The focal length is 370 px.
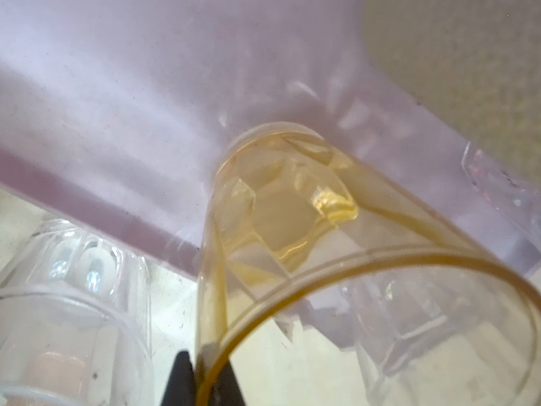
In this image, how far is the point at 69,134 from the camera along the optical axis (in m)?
0.138

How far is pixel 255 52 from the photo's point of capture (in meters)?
0.141

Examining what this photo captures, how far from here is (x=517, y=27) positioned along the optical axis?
71 mm

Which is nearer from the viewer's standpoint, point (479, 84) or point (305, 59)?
point (479, 84)

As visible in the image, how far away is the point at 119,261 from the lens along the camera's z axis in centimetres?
15.3

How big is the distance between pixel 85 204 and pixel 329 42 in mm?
120

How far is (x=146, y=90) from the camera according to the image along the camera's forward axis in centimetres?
13.7

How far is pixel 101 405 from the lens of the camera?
98 mm

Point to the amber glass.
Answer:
(348, 288)

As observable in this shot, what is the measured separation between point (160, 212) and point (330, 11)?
0.346 ft

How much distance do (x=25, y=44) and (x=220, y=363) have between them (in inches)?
4.86

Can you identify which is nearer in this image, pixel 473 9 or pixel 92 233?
pixel 473 9

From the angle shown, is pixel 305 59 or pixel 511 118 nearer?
pixel 511 118

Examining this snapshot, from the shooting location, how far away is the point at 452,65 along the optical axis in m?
0.092

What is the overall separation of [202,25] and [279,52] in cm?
3.2

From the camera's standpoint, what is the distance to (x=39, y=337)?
0.101 m

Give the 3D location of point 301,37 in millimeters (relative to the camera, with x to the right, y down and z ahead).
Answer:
(11, -60, 142)

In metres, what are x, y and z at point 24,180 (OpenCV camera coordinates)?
(-0.104, -0.008, 0.139)
